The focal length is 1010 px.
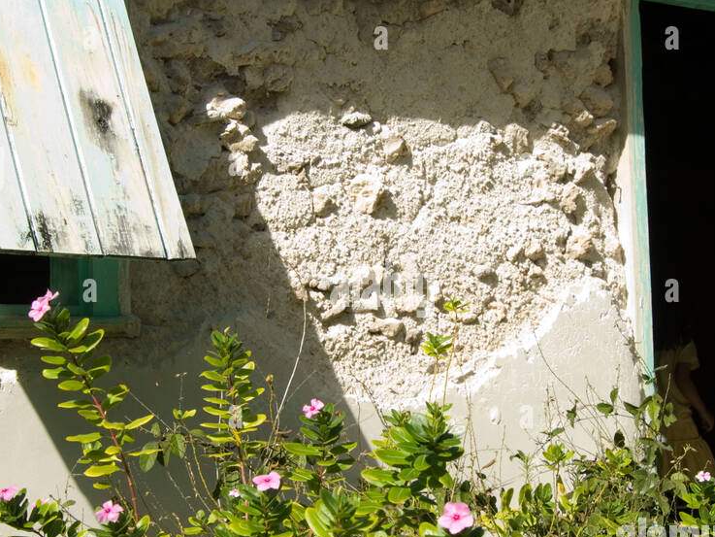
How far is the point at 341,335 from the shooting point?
350 centimetres

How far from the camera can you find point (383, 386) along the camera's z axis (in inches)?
140

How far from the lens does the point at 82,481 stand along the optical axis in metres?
3.01

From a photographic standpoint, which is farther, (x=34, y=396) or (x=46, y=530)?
(x=34, y=396)

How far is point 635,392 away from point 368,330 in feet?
4.07

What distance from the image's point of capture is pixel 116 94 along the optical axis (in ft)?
9.47

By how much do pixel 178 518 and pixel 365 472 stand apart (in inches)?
52.0

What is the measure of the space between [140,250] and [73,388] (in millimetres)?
431

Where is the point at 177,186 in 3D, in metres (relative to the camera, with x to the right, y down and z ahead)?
(-0.58, -0.26, 3.33)

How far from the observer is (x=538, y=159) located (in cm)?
395

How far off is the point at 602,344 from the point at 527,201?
2.13 feet

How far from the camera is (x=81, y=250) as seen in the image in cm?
260

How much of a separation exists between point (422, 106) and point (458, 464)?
4.39 ft

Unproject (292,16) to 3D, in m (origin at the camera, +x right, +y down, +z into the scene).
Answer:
(-0.22, -0.86, 3.55)

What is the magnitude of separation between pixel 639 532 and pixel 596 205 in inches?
62.3

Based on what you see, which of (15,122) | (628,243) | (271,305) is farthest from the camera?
(628,243)

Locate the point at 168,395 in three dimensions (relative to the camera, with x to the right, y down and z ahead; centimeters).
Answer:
(-59, 40, 318)

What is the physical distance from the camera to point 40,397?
3007mm

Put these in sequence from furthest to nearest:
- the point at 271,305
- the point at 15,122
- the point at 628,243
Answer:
the point at 628,243 → the point at 271,305 → the point at 15,122

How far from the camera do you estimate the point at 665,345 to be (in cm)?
618

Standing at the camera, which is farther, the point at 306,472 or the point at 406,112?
the point at 406,112

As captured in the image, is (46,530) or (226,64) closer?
(46,530)

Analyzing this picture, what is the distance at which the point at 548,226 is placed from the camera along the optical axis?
155 inches
